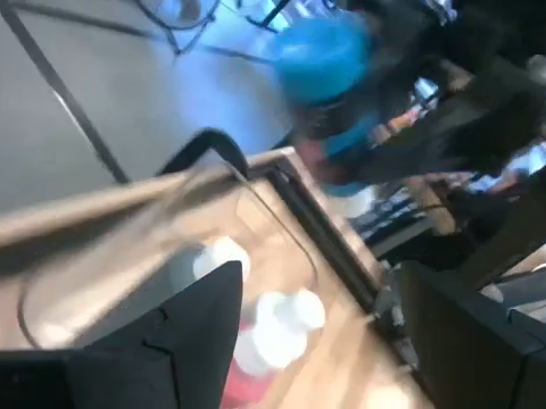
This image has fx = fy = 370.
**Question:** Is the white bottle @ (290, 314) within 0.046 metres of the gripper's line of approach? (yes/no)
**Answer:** No.

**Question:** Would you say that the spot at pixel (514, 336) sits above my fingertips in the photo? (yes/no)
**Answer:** No.

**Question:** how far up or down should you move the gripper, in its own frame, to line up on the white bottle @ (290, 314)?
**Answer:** Down 0.091 metres.

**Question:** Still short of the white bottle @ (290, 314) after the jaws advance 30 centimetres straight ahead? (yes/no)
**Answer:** No.

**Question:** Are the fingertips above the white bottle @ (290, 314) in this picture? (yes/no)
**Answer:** Yes.

